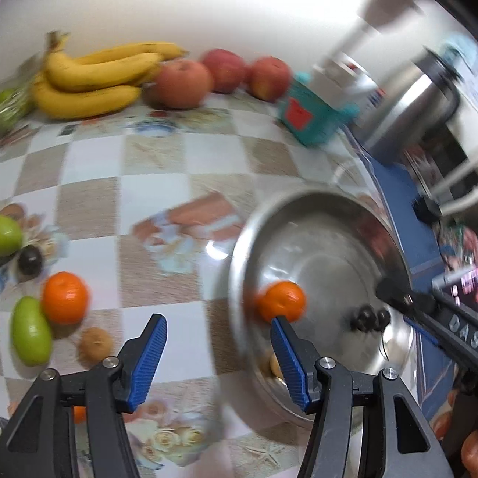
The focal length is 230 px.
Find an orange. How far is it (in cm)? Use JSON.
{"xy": [281, 301], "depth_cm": 16.1}
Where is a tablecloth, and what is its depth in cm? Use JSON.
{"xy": [95, 205], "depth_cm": 18.1}
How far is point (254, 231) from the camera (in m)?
0.170
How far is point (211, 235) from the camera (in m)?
0.196
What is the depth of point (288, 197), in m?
0.187
